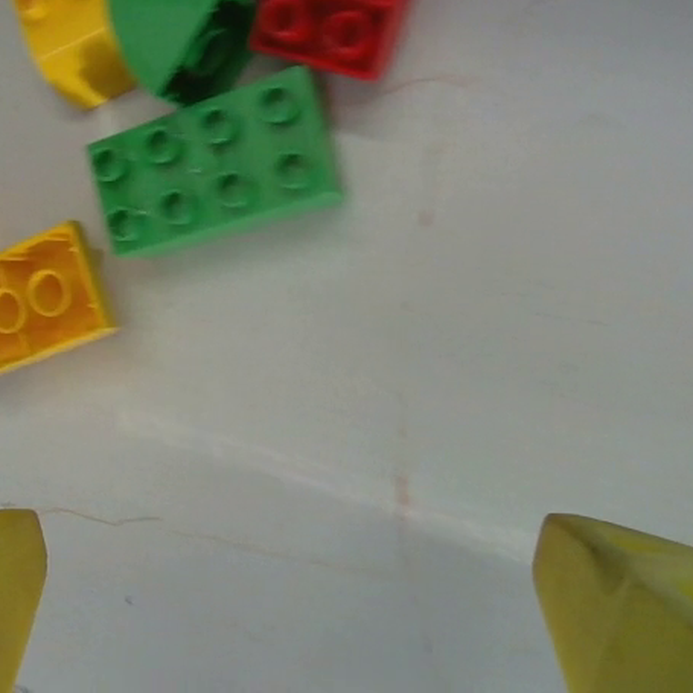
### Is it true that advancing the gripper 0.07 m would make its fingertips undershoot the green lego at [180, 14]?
Yes

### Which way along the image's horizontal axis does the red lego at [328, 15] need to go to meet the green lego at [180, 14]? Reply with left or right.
Left

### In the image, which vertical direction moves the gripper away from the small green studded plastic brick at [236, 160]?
Down

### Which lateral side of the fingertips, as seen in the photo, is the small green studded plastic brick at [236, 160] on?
Left

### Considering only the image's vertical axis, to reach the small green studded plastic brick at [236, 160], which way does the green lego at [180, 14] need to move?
Down

